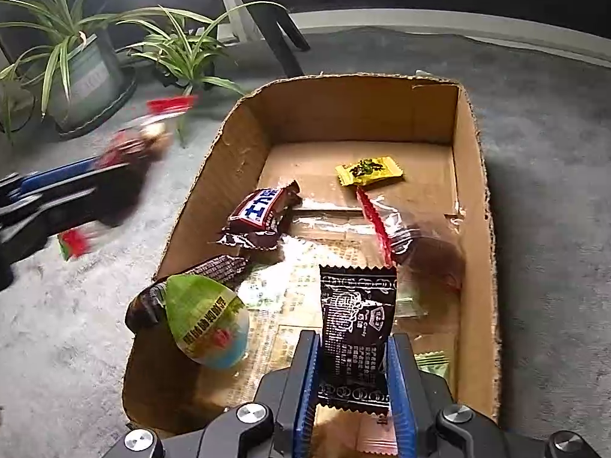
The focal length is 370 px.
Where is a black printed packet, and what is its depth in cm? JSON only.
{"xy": [356, 314], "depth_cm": 12.3}
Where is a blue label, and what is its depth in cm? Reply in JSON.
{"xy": [260, 218], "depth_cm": 21.4}
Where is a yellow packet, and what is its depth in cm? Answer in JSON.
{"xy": [370, 171], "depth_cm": 26.7}
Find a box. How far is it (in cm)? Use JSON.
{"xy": [479, 230], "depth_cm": 19.1}
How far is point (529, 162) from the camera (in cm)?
28.0
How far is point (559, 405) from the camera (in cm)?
18.1
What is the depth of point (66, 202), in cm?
11.0
